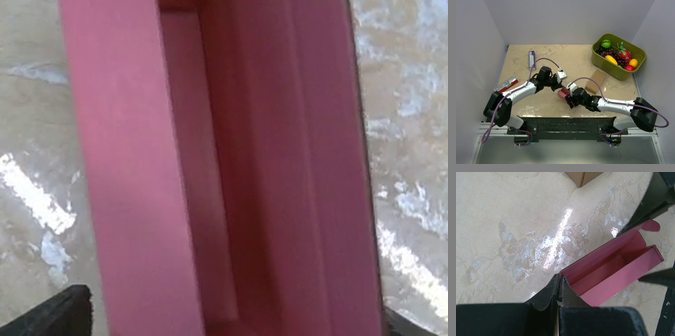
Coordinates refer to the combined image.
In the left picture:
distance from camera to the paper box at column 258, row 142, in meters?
0.153 m.

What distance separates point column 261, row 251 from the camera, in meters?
0.161 m.

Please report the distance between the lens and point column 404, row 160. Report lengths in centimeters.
20.1 cm.

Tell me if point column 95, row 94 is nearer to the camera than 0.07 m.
No.

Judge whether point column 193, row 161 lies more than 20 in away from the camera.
No.

